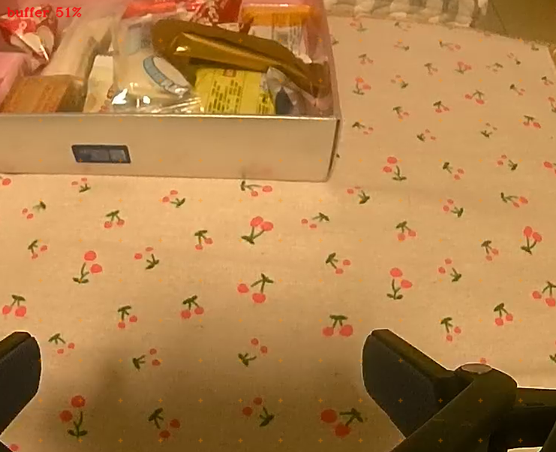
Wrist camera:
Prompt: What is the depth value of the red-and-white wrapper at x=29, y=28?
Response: 14 in

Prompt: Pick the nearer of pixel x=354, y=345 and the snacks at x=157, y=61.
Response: Pixel x=354, y=345

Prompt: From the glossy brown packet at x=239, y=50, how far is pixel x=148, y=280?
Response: 6 in

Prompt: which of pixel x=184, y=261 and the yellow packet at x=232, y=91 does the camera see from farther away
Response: The yellow packet at x=232, y=91

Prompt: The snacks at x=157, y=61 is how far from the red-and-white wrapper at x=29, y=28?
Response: 5 in

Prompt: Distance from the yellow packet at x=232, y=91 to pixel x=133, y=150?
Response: 3 in

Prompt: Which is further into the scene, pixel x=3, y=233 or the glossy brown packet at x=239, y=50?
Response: The glossy brown packet at x=239, y=50

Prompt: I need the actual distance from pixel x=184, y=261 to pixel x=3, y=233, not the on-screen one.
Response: 4 in

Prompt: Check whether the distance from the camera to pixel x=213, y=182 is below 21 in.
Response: Yes

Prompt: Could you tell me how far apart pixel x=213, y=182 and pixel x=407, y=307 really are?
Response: 5 in

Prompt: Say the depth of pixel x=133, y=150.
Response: 11 in

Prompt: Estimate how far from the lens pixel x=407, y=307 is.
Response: 10 in

